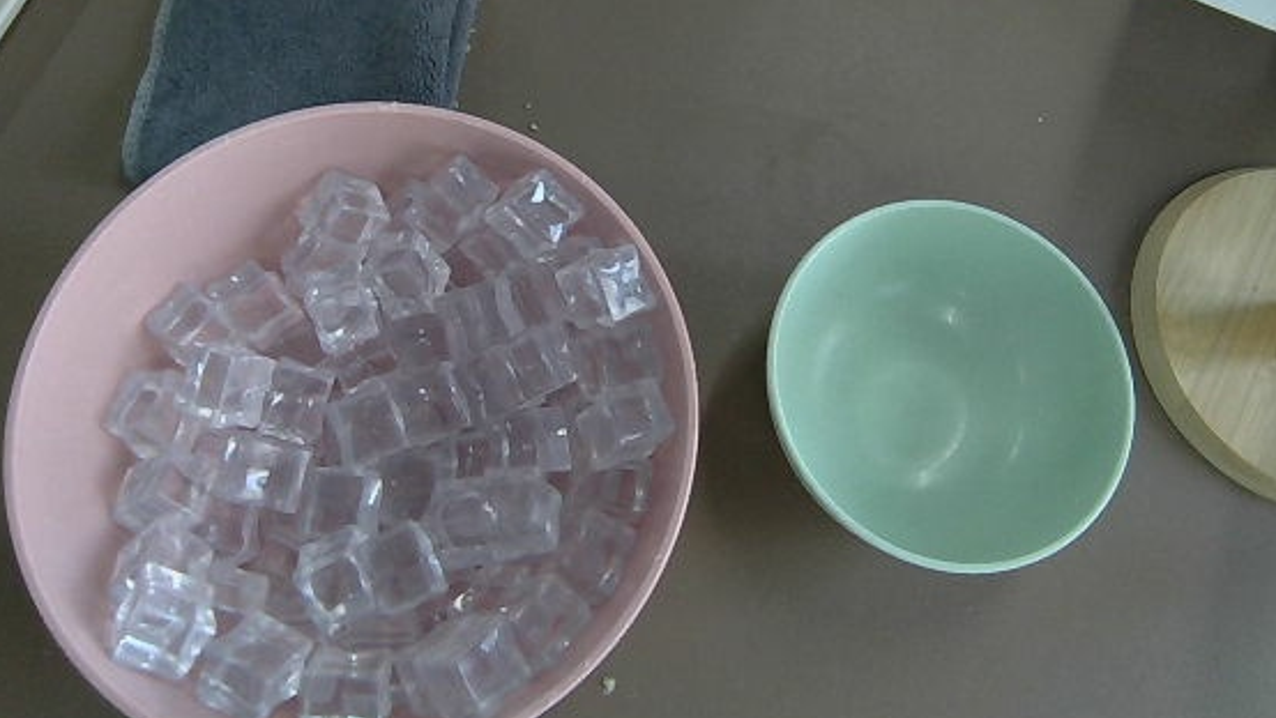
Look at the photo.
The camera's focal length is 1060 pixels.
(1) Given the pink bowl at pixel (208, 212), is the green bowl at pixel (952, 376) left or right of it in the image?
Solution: Right
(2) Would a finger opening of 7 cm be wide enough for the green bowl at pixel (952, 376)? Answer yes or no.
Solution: No
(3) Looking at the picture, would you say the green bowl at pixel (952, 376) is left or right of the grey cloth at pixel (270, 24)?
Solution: Right
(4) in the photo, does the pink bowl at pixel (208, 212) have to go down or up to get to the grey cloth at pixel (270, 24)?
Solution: Up
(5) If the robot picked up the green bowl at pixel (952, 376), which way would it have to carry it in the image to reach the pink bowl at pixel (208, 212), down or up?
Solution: Up
